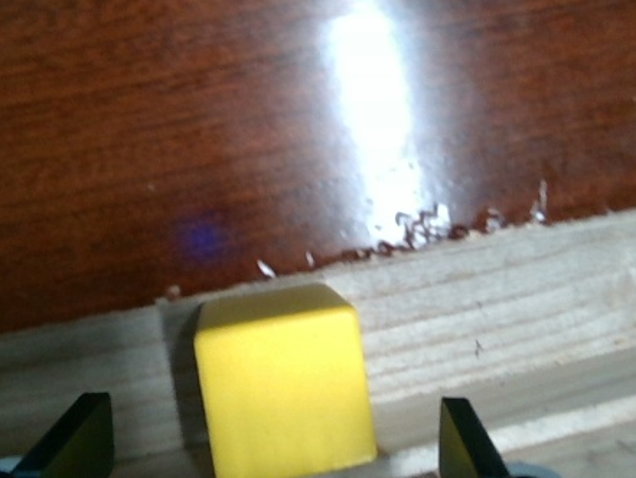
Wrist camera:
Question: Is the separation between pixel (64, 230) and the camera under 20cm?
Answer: yes

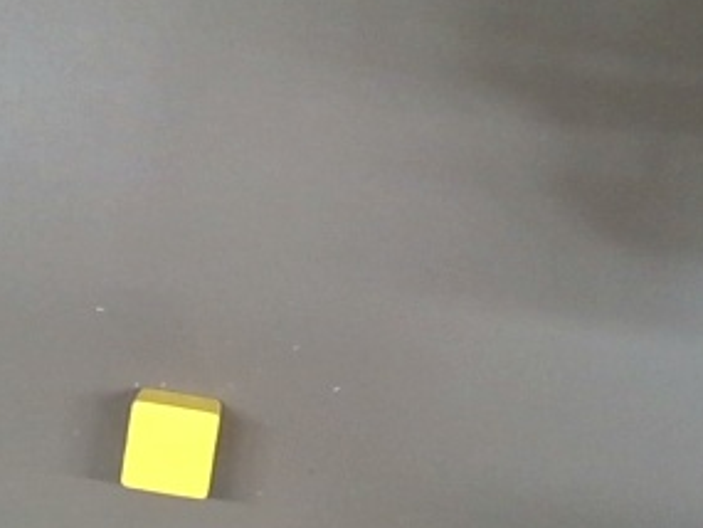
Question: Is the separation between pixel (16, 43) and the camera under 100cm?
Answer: yes

